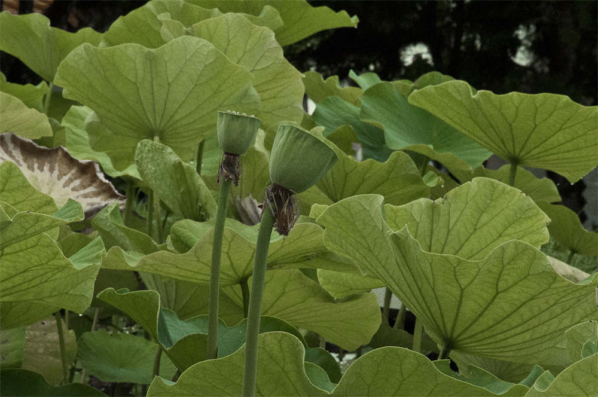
The distance between the lens and the lotus seed pod located at (299, 158) is 1.43 m.
The distance between the lens and the lotus stem located at (216, 268) is 1.65 m.
The distance between the lens and the large green lotus leaf located at (234, 255) is 1.84 m.
To fit around the lotus seed pod located at (299, 158), the fingers should spread 0.09 m.
